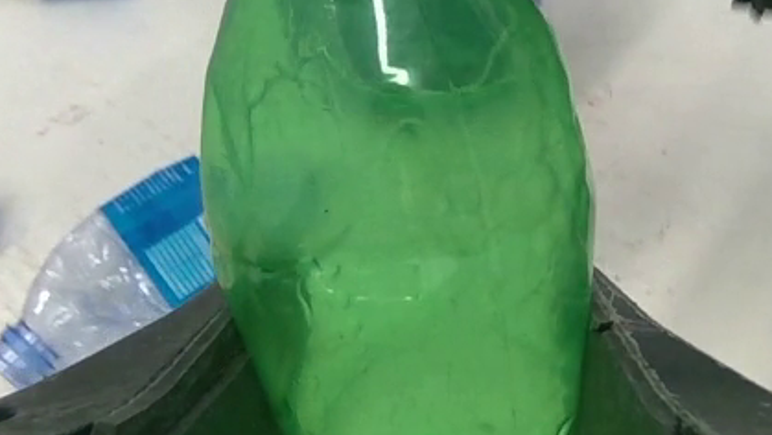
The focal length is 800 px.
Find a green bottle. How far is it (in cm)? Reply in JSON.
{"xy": [398, 181], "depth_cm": 9.4}
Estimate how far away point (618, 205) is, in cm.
52.8
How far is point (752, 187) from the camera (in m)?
0.546
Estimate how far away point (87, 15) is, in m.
0.626
